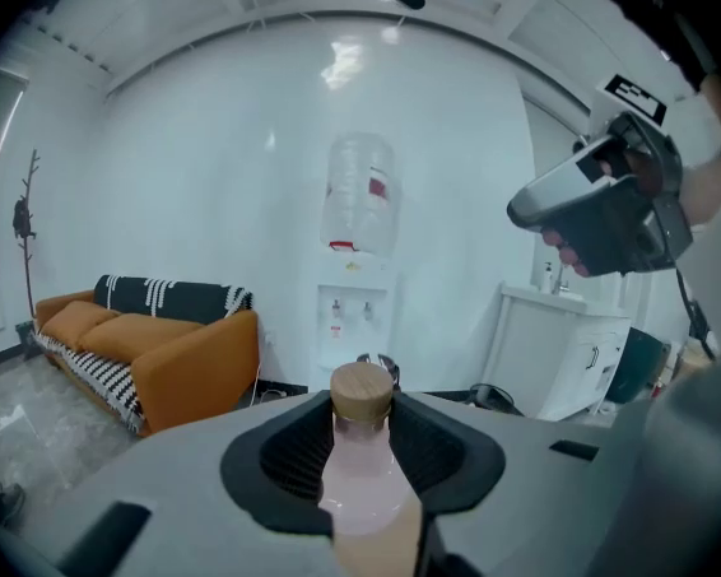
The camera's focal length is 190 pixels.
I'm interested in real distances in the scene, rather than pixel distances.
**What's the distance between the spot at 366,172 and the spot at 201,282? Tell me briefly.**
Around 42.2 inches, point to point.

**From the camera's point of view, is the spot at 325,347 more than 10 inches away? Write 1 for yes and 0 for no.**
1

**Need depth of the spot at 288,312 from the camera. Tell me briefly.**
Roughly 38.9 inches from the viewpoint.

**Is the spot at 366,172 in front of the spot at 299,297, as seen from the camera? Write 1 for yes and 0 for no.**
1

